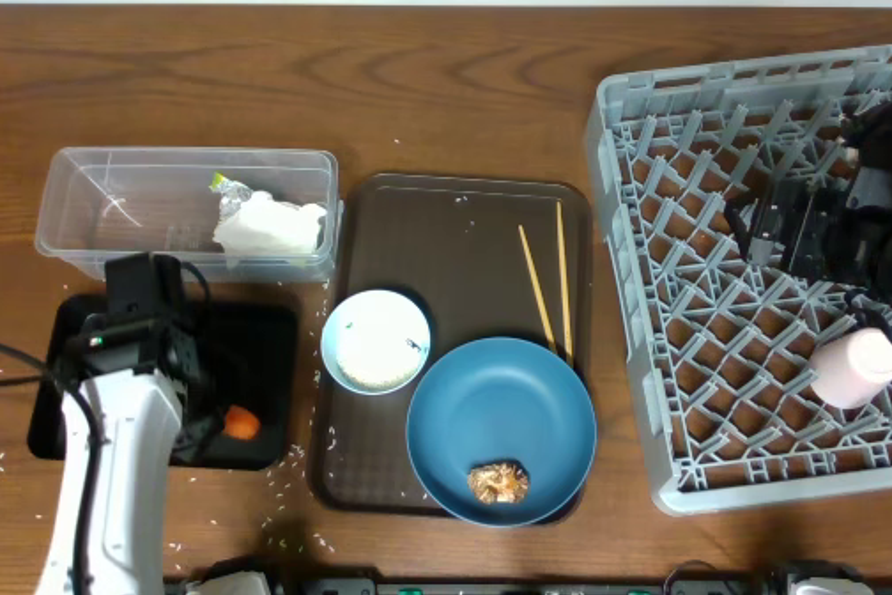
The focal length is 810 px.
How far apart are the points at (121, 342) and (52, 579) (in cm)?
17.4
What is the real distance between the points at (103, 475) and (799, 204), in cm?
50.3
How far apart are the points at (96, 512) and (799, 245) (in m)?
0.498
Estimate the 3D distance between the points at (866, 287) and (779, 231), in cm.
7.5
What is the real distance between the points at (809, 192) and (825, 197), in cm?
1.2
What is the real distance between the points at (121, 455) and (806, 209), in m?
0.491
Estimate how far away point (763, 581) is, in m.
0.715
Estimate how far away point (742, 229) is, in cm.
64.4
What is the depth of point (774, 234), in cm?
60.6
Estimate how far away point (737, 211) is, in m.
0.666
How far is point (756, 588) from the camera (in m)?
0.719
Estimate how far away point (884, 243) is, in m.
0.553
